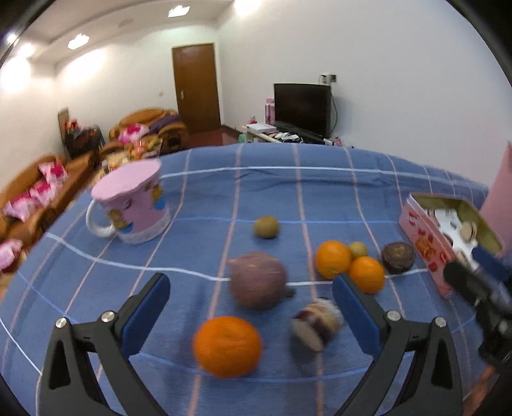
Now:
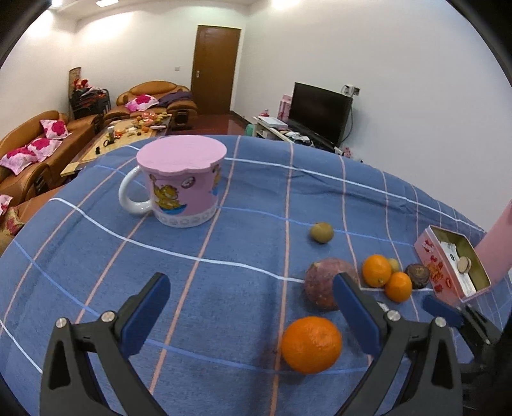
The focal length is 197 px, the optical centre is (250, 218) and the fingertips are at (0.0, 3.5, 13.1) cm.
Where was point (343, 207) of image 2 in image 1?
[299, 195]
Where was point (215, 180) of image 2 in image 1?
[154, 197]
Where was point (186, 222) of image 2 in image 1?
[139, 238]
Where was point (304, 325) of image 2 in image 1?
[213, 325]
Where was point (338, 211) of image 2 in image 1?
[293, 200]
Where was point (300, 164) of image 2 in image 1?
[248, 163]
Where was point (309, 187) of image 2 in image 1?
[258, 183]
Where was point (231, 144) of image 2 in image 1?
[182, 159]
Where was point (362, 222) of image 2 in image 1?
[325, 207]
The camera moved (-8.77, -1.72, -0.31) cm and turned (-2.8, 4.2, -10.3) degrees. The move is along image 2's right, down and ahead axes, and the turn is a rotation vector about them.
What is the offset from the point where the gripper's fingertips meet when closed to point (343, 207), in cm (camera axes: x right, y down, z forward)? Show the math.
Match in image 1: (299, 195)
Lens distortion: too large to triangulate
Depth by eye ≈ 28.1 cm
Right of the camera ≈ 14.5 cm
Down from the camera ≈ -1.8 cm
From the fingertips = (right, down, depth) - fingertips = (14.5, -1.8, 28.1) - (0.0, 3.5, 13.1) = (14.5, -5.3, 15.0) cm
Between the fingers? no
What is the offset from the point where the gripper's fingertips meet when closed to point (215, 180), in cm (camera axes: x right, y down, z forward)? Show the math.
Match in image 1: (154, 197)
Lens distortion: too large to triangulate
Depth by eye ≈ 21.1 cm
Right of the camera = (x - centre x) * depth / focal length = (215 - 250) * 21.1 / 197 = -3.7 cm
Down from the camera = (y - centre y) * depth / focal length = (180 - 218) * 21.1 / 197 = -4.1 cm
From the fingertips = (right, down, depth) - fingertips = (-3.7, -4.1, 21.1) - (0.0, 3.5, 13.1) = (-3.7, -7.6, 8.0) cm
Between the fingers? no
